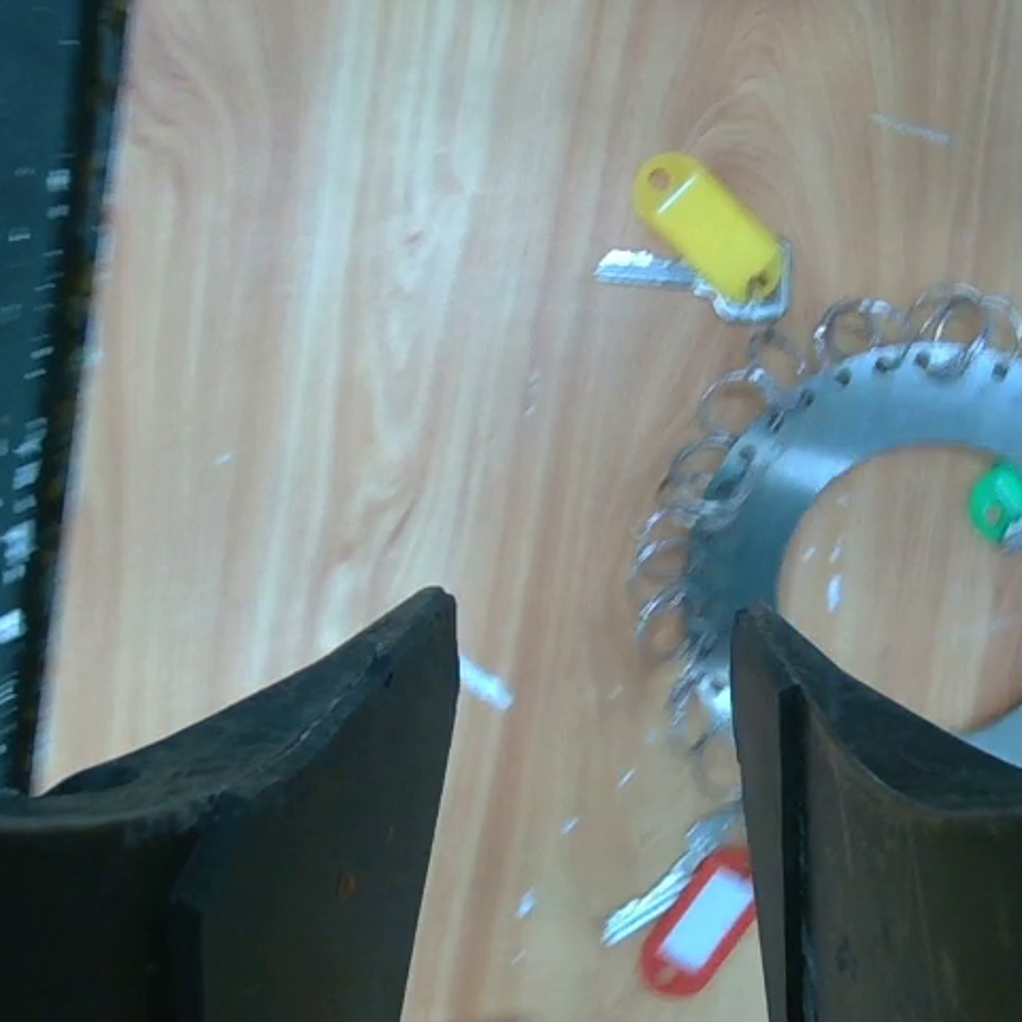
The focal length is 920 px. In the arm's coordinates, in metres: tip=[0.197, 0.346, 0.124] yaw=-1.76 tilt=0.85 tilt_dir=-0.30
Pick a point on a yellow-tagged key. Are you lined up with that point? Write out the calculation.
Yellow-tagged key: pixel (707, 224)
Spot straight below the gripper: (564, 559)
Offset right in the image: about 0.040 m
Offset up in the image: about 0.091 m
Image right, in the arm's axes = (cos(yaw), sin(yaw)) = (cos(-1.76), sin(-1.76)) = (-0.188, -0.982)
Image up, in the arm's axes = (-sin(yaw), cos(yaw)) = (0.982, -0.188)
Move = offset right * image right + offset up * image up = 0.040 * (-0.188, -0.982) + 0.091 * (0.982, -0.188) = (0.082, -0.056) m
New position = tip + move = (0.197, 0.346) + (0.082, -0.056) = (0.279, 0.290) m
Length of the move = sqrt(0.082^2 + (-0.056)^2) = 0.099 m
Lined up (within 0.02 m)? 0.099 >= 0.02, so no
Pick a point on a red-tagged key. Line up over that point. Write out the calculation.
Red-tagged key: pixel (697, 937)
Spot straight below the gripper: (564, 559)
Offset right in the image: about 0.036 m
Offset up in the image: about -0.110 m
Image right, in the arm's axes = (cos(yaw), sin(yaw)) = (cos(-1.76), sin(-1.76)) = (-0.188, -0.982)
Image up, in the arm's axes = (-sin(yaw), cos(yaw)) = (0.982, -0.188)
Move = offset right * image right + offset up * image up = 0.036 * (-0.188, -0.982) + (-0.110) * (0.982, -0.188) = (-0.115, -0.015) m
New position = tip + move = (0.197, 0.346) + (-0.115, -0.015) = (0.082, 0.331) m
Length of the move = sqrt((-0.115)^2 + (-0.015)^2) = 0.116 m
Lined up to begin with (within 0.02 m)? 0.116 >= 0.02, so no
